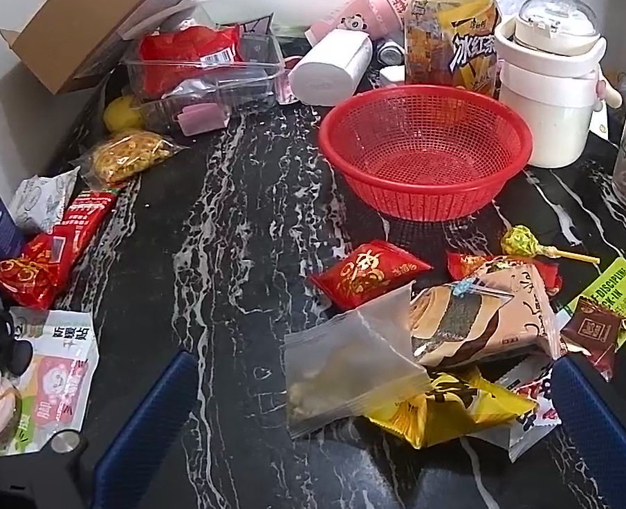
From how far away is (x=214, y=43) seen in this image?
496 millimetres

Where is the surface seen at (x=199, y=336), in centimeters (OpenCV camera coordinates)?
(-7.9, 5.7, 28.3)

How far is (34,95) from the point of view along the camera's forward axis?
1.583 ft

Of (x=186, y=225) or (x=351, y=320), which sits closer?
(x=351, y=320)

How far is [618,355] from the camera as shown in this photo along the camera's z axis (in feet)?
0.73

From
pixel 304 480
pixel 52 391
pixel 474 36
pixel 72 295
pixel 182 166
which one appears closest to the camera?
pixel 304 480

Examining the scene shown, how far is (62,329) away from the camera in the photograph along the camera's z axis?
0.955ft

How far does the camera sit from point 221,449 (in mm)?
224

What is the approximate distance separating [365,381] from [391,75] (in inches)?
16.42

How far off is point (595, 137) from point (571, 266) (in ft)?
0.74

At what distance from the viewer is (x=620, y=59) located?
5.498 ft

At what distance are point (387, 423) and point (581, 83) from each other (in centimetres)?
30.8

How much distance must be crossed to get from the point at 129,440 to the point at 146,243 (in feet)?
1.00

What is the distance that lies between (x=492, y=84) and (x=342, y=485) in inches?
16.36

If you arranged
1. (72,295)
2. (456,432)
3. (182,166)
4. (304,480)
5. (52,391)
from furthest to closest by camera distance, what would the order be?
1. (182,166)
2. (72,295)
3. (52,391)
4. (304,480)
5. (456,432)

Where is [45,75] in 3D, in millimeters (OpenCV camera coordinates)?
(-308, -191, 377)

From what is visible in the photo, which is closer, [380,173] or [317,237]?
[317,237]

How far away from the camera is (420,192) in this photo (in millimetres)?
274

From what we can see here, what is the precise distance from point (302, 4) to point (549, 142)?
427mm

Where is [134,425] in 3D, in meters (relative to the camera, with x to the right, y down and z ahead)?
(-0.039, 0.036, 0.079)

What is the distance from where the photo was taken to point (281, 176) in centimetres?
40.4

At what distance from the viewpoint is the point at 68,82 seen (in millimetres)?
404
